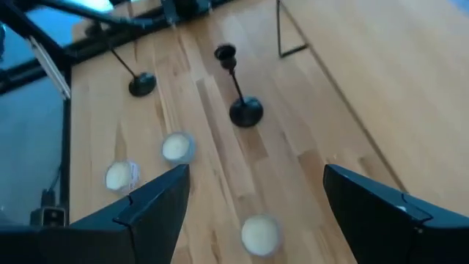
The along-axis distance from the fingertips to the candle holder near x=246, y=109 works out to 14.1 in.
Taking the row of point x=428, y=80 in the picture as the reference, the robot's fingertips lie below it.
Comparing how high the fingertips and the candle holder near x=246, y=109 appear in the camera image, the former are lower.
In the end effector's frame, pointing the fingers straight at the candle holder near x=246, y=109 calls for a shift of 0.1 in right and 2.7 in down.
